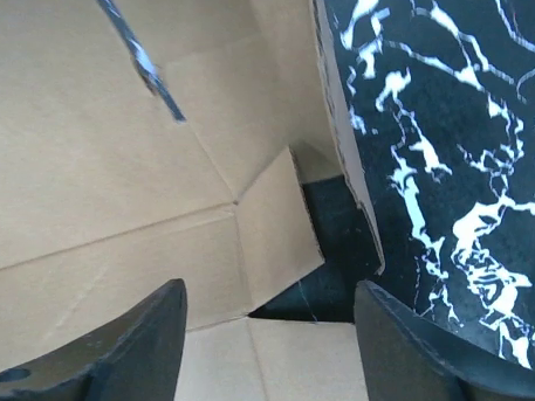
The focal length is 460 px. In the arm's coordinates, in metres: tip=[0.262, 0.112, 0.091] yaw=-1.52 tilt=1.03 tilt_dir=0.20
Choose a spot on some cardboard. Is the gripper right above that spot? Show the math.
Cardboard: pixel (55, 193)
Going straight down, the gripper lands at: (311, 293)
Offset right in the picture ≈ -0.106 m
Offset up in the picture ≈ 0.045 m
Picture right, in the arm's axes = (cos(yaw), sin(yaw)) = (cos(-1.52), sin(-1.52)) = (0.051, -0.999)
Picture up, in the arm's axes = (-sin(yaw), cos(yaw)) = (0.999, 0.051)
Move = offset right × picture right + offset up × picture up = -0.106 × (0.051, -0.999) + 0.045 × (0.999, 0.051) = (0.040, 0.108) m
Target = tip + move = (0.262, 0.112) + (0.040, 0.108) = (0.302, 0.220) m
Length of the move = √(0.040² + 0.108²) = 0.115 m
Lined up (within 0.02 m)? 0.115 ≥ 0.02, so no
